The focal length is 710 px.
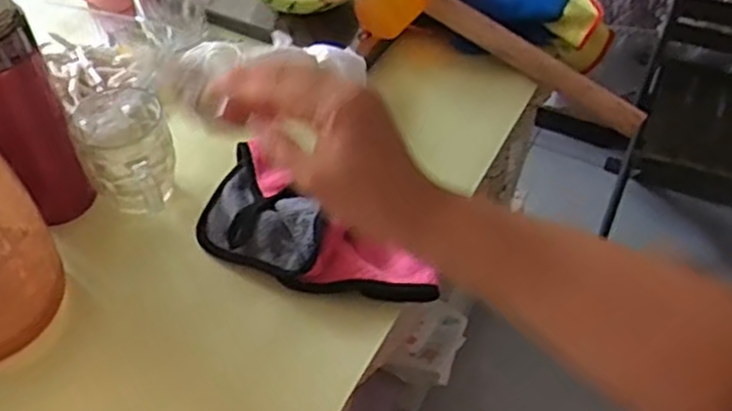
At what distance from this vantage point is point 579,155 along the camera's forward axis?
4.754 ft

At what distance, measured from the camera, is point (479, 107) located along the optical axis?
748 mm

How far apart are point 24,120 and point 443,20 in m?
0.436

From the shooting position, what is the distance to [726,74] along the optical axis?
1.267 metres

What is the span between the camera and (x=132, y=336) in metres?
0.548

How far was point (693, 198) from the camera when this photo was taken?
1.366 m

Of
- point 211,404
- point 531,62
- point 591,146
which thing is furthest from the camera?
point 591,146

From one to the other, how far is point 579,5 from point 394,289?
41.4 centimetres

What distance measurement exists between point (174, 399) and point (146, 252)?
0.137m

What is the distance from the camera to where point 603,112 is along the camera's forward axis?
0.737m

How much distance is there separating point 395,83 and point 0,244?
439 mm

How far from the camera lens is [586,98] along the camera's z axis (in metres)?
0.734

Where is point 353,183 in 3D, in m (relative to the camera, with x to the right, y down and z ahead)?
(-0.007, -0.012, 0.389)

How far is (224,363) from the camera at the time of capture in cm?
53.2

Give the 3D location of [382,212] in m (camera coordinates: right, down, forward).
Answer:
(0.009, 0.004, 0.395)

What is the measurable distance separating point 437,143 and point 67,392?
17.61 inches

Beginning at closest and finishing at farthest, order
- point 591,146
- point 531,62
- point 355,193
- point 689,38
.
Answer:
point 355,193 → point 531,62 → point 689,38 → point 591,146

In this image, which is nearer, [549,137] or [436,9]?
[436,9]

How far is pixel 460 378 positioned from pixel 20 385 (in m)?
0.558

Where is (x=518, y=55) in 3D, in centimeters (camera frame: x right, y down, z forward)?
(16.1, -15.8, 74.8)

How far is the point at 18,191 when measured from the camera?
1.666 ft

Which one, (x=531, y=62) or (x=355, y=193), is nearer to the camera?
(x=355, y=193)
